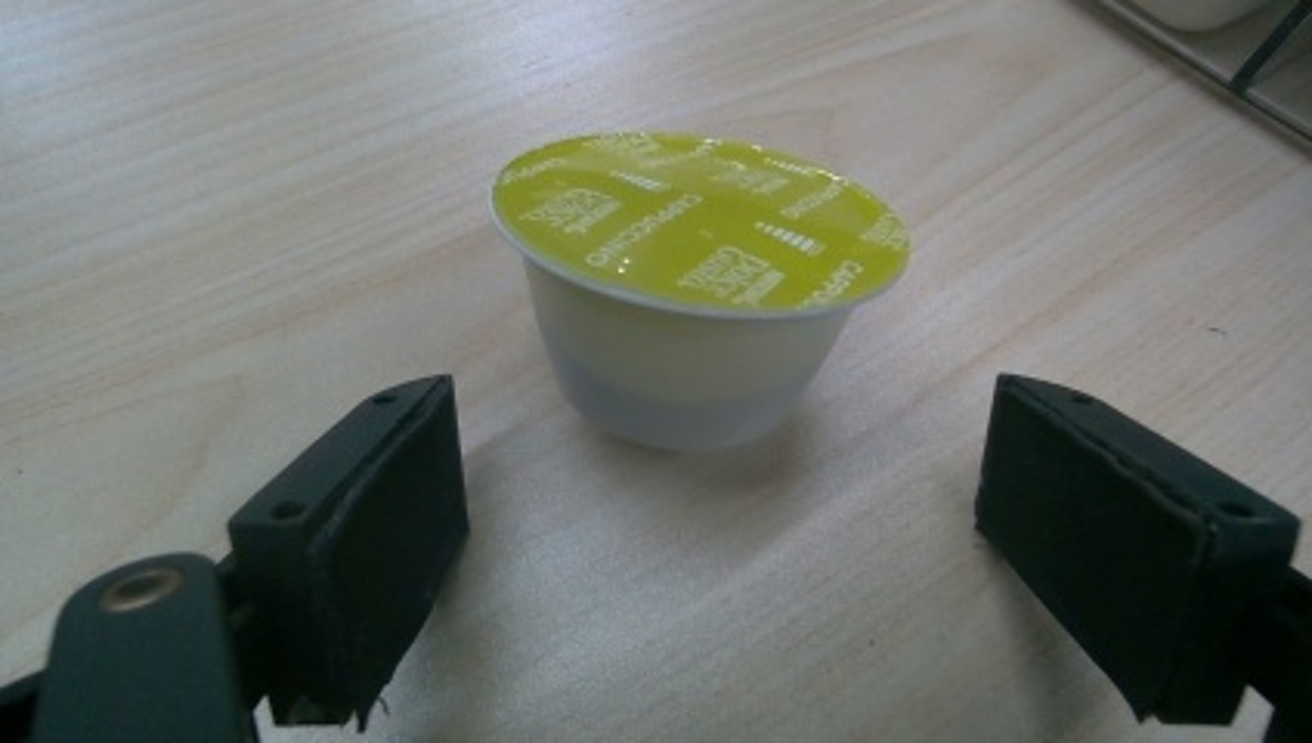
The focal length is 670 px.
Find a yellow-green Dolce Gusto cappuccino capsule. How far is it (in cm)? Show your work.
Pixel: (707, 252)
Edge pixels: (533, 291), (880, 291)
Size in pixels = 880 - 533 = 347 px
True size: about 4.3 cm
Depth = focal length * true size / size in pixels = 670 * 4.3 / 347 = 8.3 cm
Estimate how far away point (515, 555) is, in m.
0.101
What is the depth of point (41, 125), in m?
0.145
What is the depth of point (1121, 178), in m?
0.137
